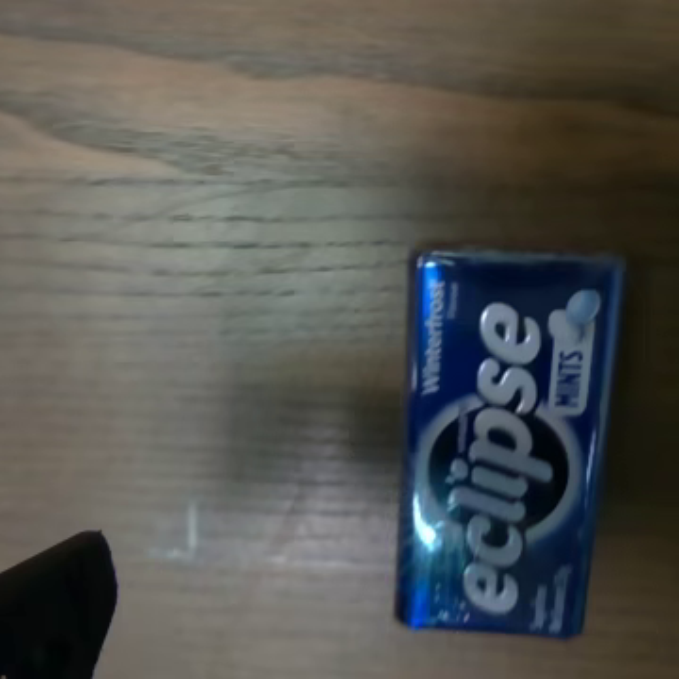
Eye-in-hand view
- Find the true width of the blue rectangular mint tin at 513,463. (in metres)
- About 0.037m, judging by the image.
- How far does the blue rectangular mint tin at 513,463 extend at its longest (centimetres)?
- Roughly 7.6cm at its longest.
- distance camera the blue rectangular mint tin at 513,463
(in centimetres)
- Maybe 11.9cm.
